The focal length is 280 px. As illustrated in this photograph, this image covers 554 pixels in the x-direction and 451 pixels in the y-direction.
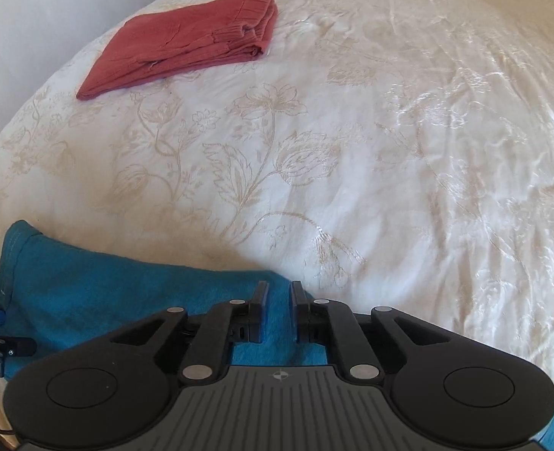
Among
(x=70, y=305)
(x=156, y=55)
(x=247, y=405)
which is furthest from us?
(x=156, y=55)

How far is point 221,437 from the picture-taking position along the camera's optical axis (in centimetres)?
3.9

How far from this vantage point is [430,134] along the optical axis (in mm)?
241

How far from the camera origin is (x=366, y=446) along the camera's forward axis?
0.036m

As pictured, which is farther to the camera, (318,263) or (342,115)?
(342,115)

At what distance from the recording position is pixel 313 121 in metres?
0.257

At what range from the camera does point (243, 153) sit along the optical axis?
0.250 meters

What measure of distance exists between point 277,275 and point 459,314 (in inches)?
5.58

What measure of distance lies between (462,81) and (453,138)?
0.406ft

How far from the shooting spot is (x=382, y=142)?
24.1cm

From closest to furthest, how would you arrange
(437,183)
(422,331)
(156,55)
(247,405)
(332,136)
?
1. (247,405)
2. (422,331)
3. (437,183)
4. (332,136)
5. (156,55)

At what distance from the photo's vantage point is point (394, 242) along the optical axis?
0.203 meters

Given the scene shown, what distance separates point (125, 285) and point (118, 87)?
0.319 m

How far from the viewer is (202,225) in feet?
0.737

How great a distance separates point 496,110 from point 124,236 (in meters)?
0.438

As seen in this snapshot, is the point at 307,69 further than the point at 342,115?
Yes

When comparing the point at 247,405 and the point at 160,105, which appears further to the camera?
the point at 160,105

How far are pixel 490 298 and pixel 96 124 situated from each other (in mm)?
476

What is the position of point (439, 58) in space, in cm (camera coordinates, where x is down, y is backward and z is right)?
(-23.7, -30.1, 22.9)

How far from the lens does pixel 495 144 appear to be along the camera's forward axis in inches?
9.08

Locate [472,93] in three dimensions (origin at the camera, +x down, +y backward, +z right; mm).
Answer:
(-167, -266, 246)

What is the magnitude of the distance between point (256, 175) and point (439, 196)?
6.28 inches

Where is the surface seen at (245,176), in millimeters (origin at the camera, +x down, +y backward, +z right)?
(-42, -240, -27)
